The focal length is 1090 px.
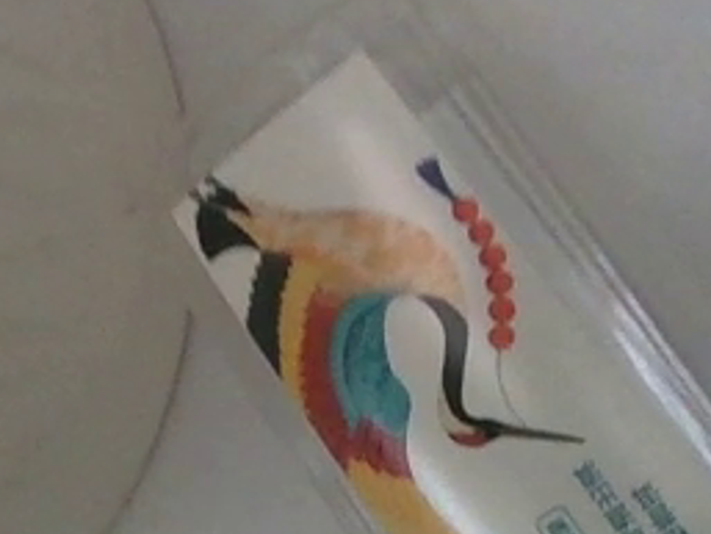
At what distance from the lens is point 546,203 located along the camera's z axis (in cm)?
20.1

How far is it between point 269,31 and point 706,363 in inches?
4.11

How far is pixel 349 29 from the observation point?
0.211 metres

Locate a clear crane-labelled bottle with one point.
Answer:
[510,477]

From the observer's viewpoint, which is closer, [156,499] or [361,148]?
[361,148]

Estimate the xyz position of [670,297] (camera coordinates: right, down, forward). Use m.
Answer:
(0.056, 0.006, 0.194)

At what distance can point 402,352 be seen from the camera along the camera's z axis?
0.147m

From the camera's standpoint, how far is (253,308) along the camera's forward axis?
153mm

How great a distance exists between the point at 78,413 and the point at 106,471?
0.081ft

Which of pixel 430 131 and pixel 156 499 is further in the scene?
pixel 156 499

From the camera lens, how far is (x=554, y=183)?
20.0cm

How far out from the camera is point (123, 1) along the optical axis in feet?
0.701

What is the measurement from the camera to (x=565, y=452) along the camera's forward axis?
0.465 ft

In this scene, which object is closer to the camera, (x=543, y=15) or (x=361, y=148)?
(x=361, y=148)

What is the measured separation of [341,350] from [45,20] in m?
0.078

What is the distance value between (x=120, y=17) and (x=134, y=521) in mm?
104

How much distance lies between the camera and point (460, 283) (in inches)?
5.74

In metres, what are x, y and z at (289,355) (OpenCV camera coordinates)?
(-0.009, 0.012, 0.152)
